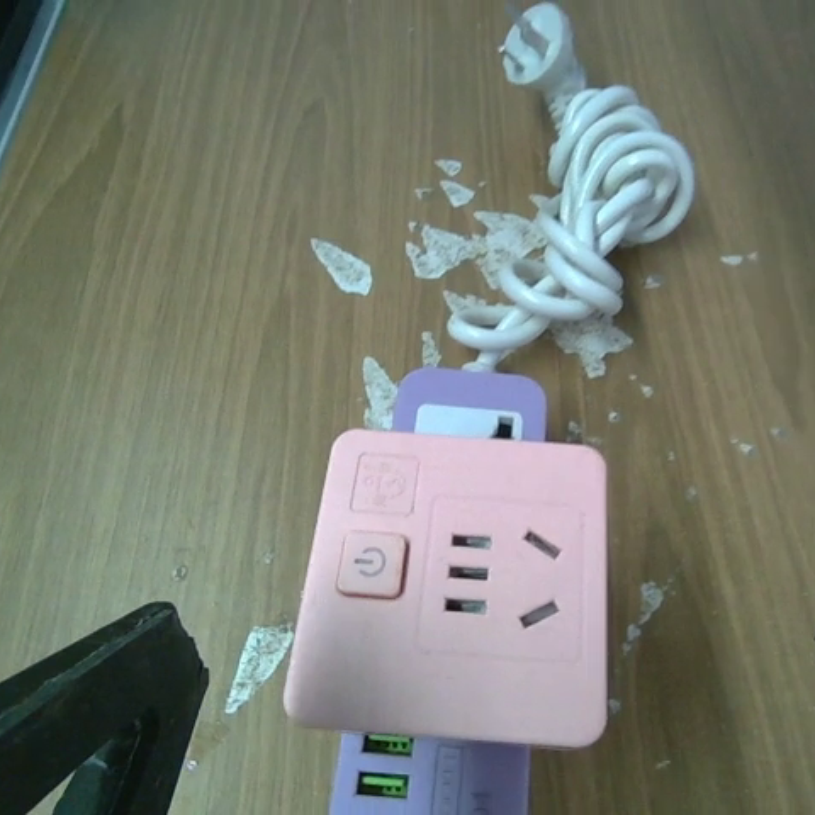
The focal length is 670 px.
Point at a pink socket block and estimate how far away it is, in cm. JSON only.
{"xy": [488, 649], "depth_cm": 12.4}
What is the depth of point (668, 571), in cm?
22.4
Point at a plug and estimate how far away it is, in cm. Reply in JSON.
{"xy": [540, 55], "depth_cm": 28.3}
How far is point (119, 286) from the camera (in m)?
0.26
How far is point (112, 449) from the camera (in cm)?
23.2
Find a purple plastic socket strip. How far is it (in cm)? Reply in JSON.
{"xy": [386, 773], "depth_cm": 16.5}
